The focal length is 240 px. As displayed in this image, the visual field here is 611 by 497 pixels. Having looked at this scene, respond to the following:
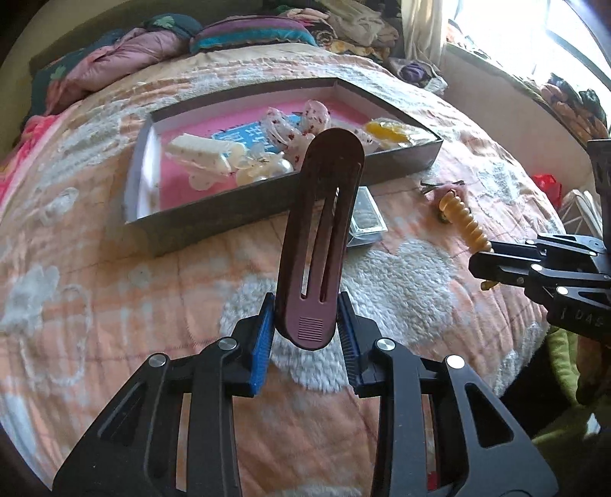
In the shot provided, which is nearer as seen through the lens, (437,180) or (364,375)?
(364,375)

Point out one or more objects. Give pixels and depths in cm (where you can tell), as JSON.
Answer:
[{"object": "maroon hair clip", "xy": [319, 236], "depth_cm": 11.7}, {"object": "box", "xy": [214, 213], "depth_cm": 14.7}, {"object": "small clear case", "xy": [367, 226]}, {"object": "ribbed amber clip", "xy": [464, 221], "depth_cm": 13.4}, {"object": "blue card", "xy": [244, 136], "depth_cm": 24.2}]

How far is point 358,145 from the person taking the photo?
11.1 cm

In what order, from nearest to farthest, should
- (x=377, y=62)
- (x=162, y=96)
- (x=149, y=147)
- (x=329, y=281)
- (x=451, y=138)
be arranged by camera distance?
(x=329, y=281), (x=149, y=147), (x=451, y=138), (x=162, y=96), (x=377, y=62)

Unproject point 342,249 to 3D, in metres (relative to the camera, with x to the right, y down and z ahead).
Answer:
(0.019, 0.003, 0.116)

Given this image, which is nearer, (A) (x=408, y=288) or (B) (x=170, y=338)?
(B) (x=170, y=338)

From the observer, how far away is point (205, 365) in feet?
0.210

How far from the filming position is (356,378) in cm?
6.7

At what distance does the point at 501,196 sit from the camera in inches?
9.50

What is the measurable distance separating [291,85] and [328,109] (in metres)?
0.074

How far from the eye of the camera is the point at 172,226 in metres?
0.136

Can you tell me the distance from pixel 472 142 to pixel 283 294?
1.421 feet

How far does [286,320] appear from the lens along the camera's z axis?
0.098 m

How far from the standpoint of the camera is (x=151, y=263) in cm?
14.5

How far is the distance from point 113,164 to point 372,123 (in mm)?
322

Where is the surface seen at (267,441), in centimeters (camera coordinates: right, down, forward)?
(-2.1, 11.0, 9.5)

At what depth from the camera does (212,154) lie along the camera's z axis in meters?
0.161

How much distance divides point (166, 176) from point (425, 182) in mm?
272
